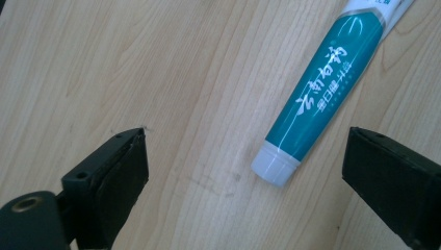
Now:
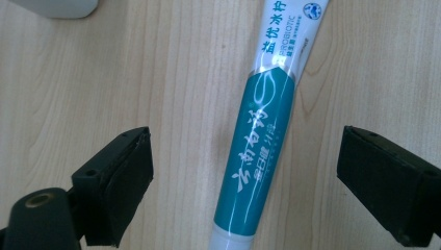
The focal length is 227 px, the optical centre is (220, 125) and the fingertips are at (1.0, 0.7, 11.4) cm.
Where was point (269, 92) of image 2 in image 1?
[355, 33]
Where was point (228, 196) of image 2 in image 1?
[287, 117]
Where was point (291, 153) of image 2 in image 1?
[356, 105]
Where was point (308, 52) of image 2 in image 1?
[404, 9]
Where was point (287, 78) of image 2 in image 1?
[377, 24]
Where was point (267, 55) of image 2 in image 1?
[362, 1]
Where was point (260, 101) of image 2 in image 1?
[343, 40]
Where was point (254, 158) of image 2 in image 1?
[322, 89]
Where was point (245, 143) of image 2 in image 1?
[318, 74]
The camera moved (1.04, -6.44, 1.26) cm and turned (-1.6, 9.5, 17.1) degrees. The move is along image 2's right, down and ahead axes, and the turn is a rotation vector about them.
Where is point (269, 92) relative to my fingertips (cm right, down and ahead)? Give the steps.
Match in image 1: (355, 33)
Lens distortion: small
Without the rotation = (355, 33) rotated by (1.6, -9.5, -17.1) degrees = (279, 4)
Parallax in y = 4 − 92 = -88 px
Pixels from centre = 4 − 125 = -121 px
Depth = (focal length × move down − pixels from centre × move ahead) ÷ parallax = (227 × (-6.44) − (-121) × 1.26) ÷ (-88) = (-1461.88 − (-152.46)) ÷ (-88) = -1309.42 ÷ (-88) = 14.9 cm
Right of the camera = (x − centre x) × depth ÷ focal length = (269 − 220) × 14.9 ÷ 227 = 3.2 cm
Down from the camera = (y − centre y) × depth ÷ focal length = (92 − 125) × 14.9 ÷ 227 = -2.2 cm
From the fingertips = (right, down, depth) − fingertips = (3.2, -2.2, 14.9) − (1.0, 0.7, 11.4) = (2.2, -2.9, 3.5) cm
Is that point where the fingertips would close? no
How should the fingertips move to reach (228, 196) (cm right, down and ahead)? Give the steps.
Match in image 1: (287, 117)
Lens distortion: small
Without the rotation = (287, 117) rotated by (1.6, -9.5, -17.1) degrees = (242, 98)
Parallax in y = 98 − 196 = -98 px
Pixels from centre = 98 − 125 = -27 px
Depth = (focal length × move down − pixels from centre × move ahead) ÷ parallax = (227 × (-6.44) − (-27) × 1.26) ÷ (-98) = (-1461.88 − (-34.02)) ÷ (-98) = -1427.86 ÷ (-98) = 14.6 cm
Right of the camera = (x − centre x) × depth ÷ focal length = (228 − 220) × 14.6 ÷ 227 = 0.5 cm
Down from the camera = (y − centre y) × depth ÷ focal length = (196 − 125) × 14.6 ÷ 227 = 4.6 cm
From the fingertips = (right, down, depth) − fingertips = (0.5, 4.6, 14.6) − (1.0, 0.7, 11.4) = (-0.5, 3.9, 3.2) cm
Is that point where the fingertips would close? no
